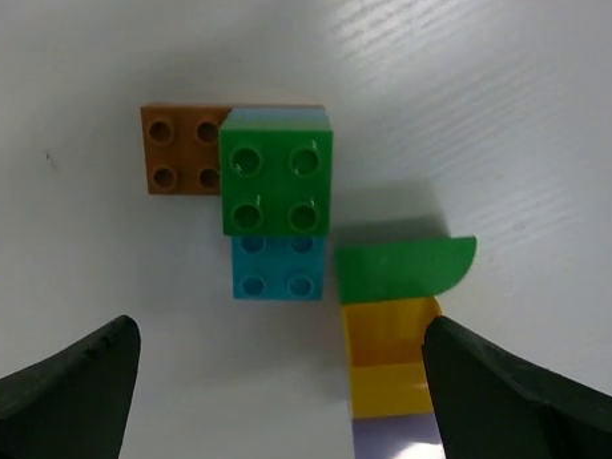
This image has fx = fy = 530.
fingertip plane to the green lego near <401, 269> - 0.037 metres
lateral correction for the green lego near <401, 269> - 0.043 metres right
the orange lego near <178, 133> camera range - 0.181 metres
the purple lego near <391, 443> distance (gripper tips) - 0.062 metres
the orange lego near <178, 133> lateral side - left
